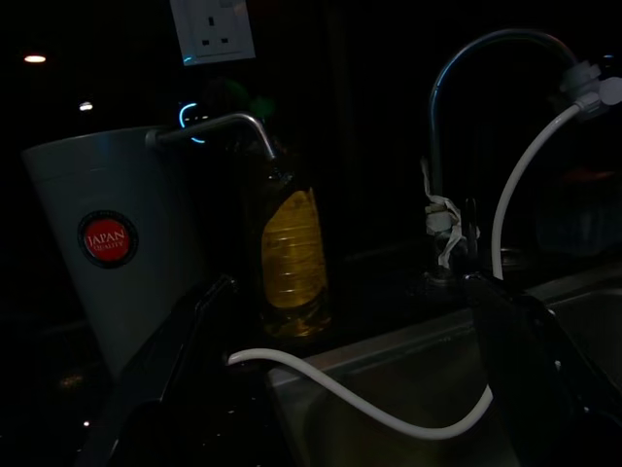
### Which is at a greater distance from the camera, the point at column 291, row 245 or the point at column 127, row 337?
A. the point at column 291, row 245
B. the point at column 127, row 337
A

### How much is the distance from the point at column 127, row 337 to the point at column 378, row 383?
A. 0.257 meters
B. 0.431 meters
A

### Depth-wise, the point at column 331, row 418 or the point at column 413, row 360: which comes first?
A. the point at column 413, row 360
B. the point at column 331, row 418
B

